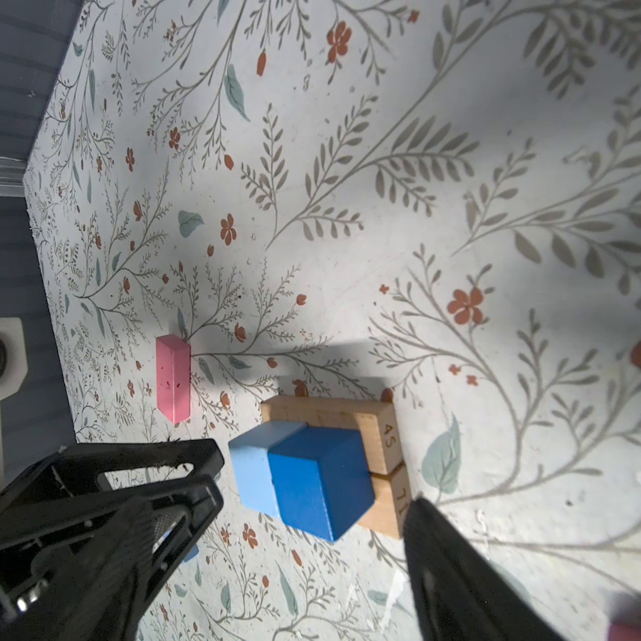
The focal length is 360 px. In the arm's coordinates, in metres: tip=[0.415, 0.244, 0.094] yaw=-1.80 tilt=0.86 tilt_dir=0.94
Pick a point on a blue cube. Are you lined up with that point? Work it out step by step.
Blue cube: pixel (317, 463)
Where the gripper would land if it went straight down: (418, 417)
Offset right in the image: about -0.018 m
Offset up in the image: about -0.010 m
Image right, in the arm's axes = (cos(yaw), sin(yaw)) = (cos(-1.80), sin(-1.80)) = (-0.227, -0.974)
Image up, in the arm's axes = (-sin(yaw), cos(yaw)) = (0.974, -0.227)
Move = offset right * image right + offset up * image up = -0.018 * (-0.227, -0.974) + (-0.010) * (0.974, -0.227) = (-0.006, 0.020) m
New position = tip + move = (0.415, 0.244) + (-0.006, 0.020) = (0.409, 0.264) m
Distance to move = sqrt((-0.006)^2 + 0.020^2) = 0.021 m
Lined up (within 0.02 m)? 0.021 >= 0.02, so no
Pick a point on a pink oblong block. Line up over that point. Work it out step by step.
Pink oblong block: pixel (171, 348)
Where the gripper would land if it went straight down: (418, 417)
Offset right in the image: about -0.186 m
Offset up in the image: about -0.005 m, ignoring height (the point only appears above the landing spot because of the viewpoint)
Image right, in the arm's axes = (cos(yaw), sin(yaw)) = (cos(-1.80), sin(-1.80)) = (-0.227, -0.974)
Image up, in the arm's axes = (-sin(yaw), cos(yaw)) = (0.974, -0.227)
Move = offset right * image right + offset up * image up = -0.186 * (-0.227, -0.974) + (-0.005) * (0.974, -0.227) = (0.037, 0.182) m
New position = tip + move = (0.415, 0.244) + (0.037, 0.182) = (0.452, 0.426) m
Distance to move = sqrt(0.037^2 + 0.182^2) = 0.186 m
Lined up before the move (within 0.02 m)? 0.186 >= 0.02, so no
